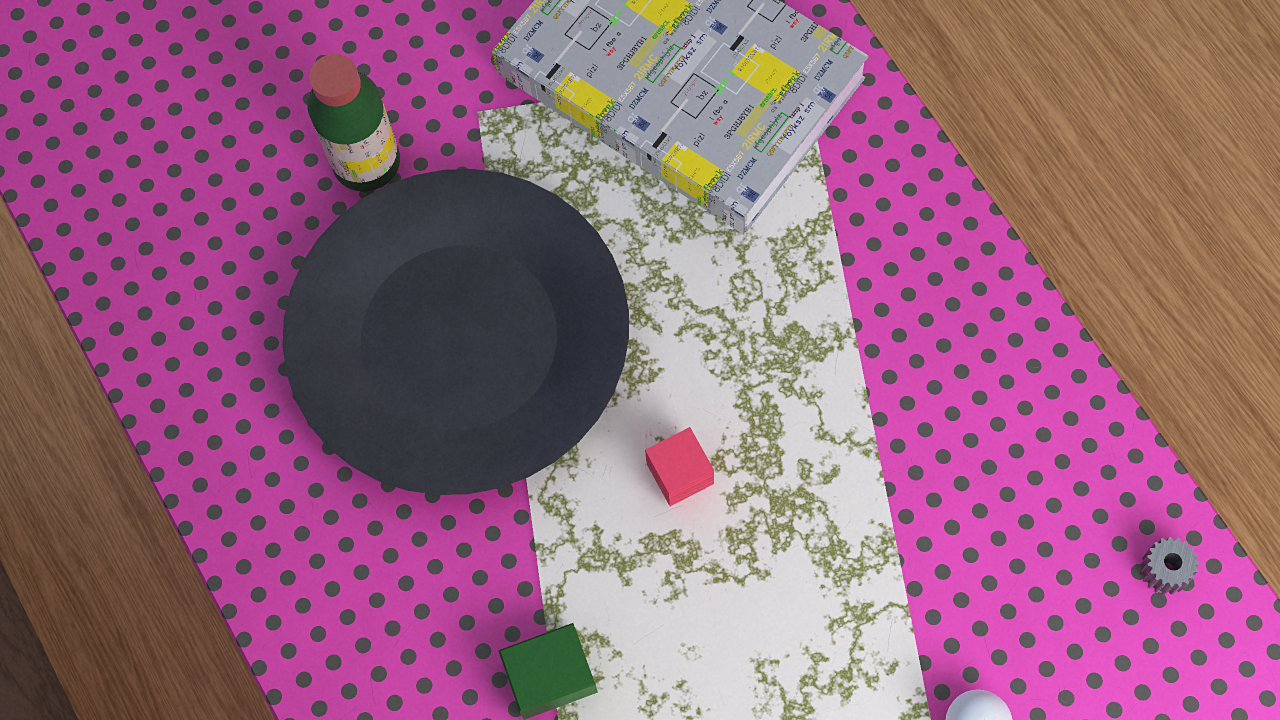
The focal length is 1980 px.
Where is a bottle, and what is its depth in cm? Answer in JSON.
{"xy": [352, 124], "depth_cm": 125.7}
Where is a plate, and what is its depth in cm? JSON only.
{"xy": [455, 332], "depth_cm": 130.1}
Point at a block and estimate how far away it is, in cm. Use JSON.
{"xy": [548, 671], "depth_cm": 119.8}
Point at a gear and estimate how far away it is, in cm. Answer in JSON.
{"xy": [1176, 559], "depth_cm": 122.6}
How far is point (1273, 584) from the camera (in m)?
1.937
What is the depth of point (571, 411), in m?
1.269
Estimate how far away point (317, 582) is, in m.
1.254
